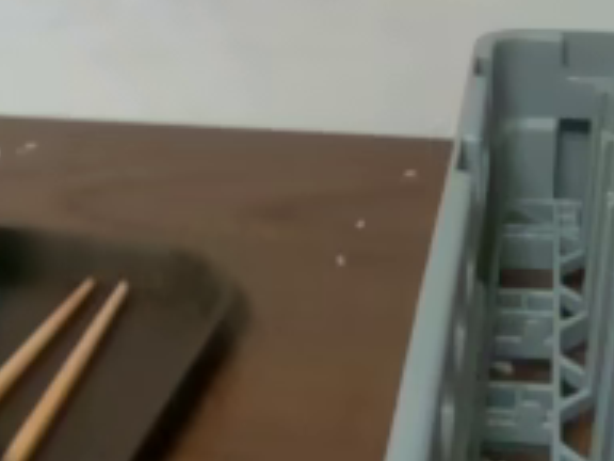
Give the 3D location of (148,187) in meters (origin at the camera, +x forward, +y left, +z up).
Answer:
(0.574, 0.081, 0.022)

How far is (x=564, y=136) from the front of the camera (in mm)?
452

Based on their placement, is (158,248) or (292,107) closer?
(158,248)

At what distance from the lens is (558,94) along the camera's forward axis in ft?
1.470

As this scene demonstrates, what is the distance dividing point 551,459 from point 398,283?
5.57 inches

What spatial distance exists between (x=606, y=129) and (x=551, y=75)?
0.034 meters

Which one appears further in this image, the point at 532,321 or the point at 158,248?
the point at 158,248

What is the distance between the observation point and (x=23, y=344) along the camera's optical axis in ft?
1.430

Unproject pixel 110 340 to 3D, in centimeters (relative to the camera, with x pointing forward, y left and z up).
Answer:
(43.3, 7.7, -4.5)

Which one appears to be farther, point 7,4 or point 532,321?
point 7,4

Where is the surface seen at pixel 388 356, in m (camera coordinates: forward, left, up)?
(0.421, -0.034, -0.051)

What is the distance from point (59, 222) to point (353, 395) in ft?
0.682

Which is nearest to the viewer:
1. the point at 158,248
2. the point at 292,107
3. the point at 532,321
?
the point at 532,321

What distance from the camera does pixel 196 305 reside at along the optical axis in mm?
448

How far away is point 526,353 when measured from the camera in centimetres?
39.7

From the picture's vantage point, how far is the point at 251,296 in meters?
0.468

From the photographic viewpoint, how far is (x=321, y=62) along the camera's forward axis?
613 millimetres

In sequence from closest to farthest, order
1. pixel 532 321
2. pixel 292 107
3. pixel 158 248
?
pixel 532 321 → pixel 158 248 → pixel 292 107

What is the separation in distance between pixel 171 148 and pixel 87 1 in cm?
9.8

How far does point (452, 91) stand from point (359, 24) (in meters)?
0.065

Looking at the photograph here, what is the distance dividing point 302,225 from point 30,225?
128mm

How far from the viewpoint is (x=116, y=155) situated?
60.9 centimetres

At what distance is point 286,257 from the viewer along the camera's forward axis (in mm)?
498
